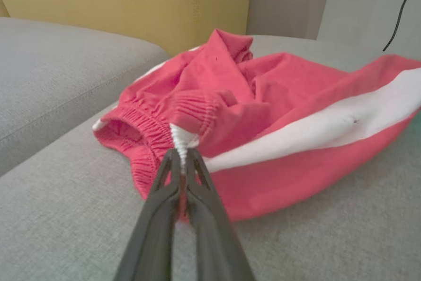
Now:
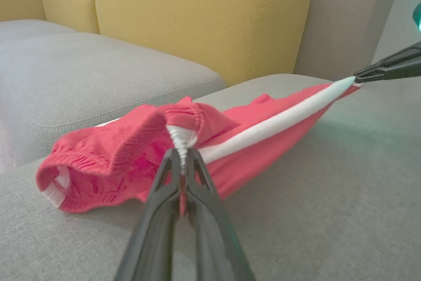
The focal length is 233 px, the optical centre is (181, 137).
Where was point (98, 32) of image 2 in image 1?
[5, 13]
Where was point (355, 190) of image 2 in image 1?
[401, 240]
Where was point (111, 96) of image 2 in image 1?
[8, 108]
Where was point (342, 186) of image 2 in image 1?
[381, 238]
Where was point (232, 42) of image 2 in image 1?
[169, 4]
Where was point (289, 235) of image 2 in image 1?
out of view
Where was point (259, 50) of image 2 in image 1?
[203, 9]
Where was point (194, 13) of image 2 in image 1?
out of view
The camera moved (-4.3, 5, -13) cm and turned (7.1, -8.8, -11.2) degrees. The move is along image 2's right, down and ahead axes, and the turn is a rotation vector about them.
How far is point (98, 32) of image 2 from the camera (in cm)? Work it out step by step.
In image 1: (5, 13)
Lens distortion: too large to triangulate
Depth by eye ≈ 142.9 cm
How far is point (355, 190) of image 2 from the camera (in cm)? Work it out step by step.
In image 1: (401, 240)
Lens distortion: too large to triangulate
Depth by eye ≈ 23.4 cm
